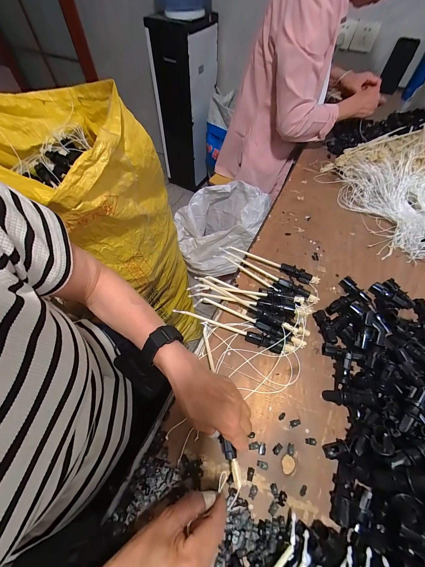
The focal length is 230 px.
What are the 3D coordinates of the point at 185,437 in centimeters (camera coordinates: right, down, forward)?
(-4.1, 22.9, 34.5)

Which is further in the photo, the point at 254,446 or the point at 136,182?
the point at 136,182

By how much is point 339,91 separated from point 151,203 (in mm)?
888

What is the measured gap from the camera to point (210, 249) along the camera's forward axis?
93.4 centimetres

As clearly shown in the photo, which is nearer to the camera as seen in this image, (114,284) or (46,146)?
(114,284)

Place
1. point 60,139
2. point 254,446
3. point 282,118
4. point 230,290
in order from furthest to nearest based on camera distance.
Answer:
point 282,118, point 60,139, point 230,290, point 254,446

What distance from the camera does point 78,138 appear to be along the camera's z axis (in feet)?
1.76

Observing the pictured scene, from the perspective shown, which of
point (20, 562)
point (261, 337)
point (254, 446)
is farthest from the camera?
point (261, 337)

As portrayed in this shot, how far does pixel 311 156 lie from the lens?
736 millimetres

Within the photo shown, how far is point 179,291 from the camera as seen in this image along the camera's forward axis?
2.958 feet

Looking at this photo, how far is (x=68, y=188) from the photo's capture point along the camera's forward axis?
322mm

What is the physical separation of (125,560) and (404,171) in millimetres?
852

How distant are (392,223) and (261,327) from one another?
17.56 inches

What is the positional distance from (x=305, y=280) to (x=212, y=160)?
3.656ft

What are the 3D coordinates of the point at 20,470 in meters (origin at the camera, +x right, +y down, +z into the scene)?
(-0.148, 0.144, 0.179)

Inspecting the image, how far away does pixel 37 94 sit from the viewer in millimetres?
522

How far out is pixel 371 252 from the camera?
541 mm

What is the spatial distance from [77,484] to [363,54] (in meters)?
1.65

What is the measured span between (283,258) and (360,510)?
0.41 meters

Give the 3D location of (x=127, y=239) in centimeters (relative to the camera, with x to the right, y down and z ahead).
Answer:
(-18.5, -9.6, 50.4)

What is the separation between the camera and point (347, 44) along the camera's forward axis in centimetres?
104.2

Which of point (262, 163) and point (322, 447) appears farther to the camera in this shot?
point (262, 163)

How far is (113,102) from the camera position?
39.6 cm
